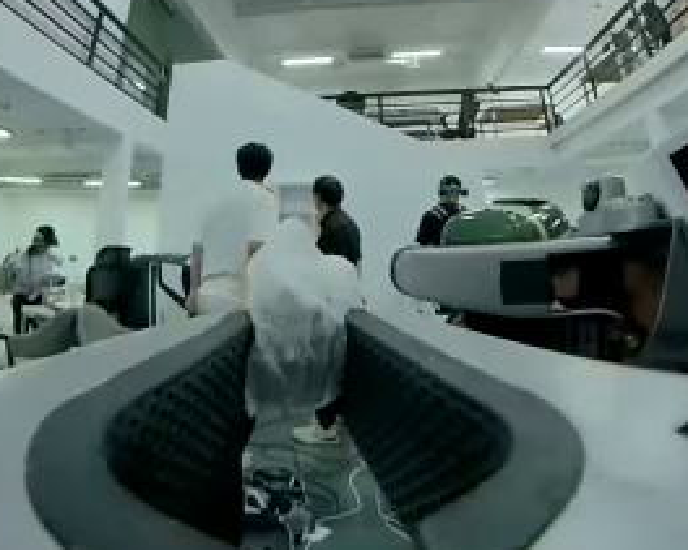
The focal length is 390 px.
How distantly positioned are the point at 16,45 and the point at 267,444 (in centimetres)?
356.3

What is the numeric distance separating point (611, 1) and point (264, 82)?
24.893 feet

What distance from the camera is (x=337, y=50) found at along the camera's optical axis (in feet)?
27.839

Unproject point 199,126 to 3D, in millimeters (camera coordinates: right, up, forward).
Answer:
(-1967, 1922, 4826)

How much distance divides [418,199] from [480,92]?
10.719 feet

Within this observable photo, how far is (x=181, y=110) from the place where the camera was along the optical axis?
4.824 metres

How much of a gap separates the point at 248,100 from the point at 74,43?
238.3cm

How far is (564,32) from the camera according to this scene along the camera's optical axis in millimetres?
7407

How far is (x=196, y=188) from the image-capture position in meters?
4.843

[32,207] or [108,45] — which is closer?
[108,45]

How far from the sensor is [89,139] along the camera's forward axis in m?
4.647

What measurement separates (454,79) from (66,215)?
10.122 m

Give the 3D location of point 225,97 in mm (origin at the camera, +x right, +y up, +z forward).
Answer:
(-1622, 2343, 4806)

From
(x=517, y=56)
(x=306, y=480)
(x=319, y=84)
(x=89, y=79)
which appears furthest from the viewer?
(x=319, y=84)

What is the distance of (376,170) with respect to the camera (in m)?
4.863

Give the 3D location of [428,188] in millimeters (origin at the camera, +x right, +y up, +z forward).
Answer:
(1082, 1036, 4911)

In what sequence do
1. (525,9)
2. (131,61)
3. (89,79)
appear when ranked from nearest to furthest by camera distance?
(89,79) → (131,61) → (525,9)

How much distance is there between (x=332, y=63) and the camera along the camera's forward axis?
887.9cm

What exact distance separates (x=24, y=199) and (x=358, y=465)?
8.734 meters

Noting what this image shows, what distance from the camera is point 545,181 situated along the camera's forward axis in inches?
256.49

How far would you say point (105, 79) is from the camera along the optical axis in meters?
3.430

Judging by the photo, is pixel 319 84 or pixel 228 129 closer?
pixel 228 129

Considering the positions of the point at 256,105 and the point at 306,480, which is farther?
the point at 256,105
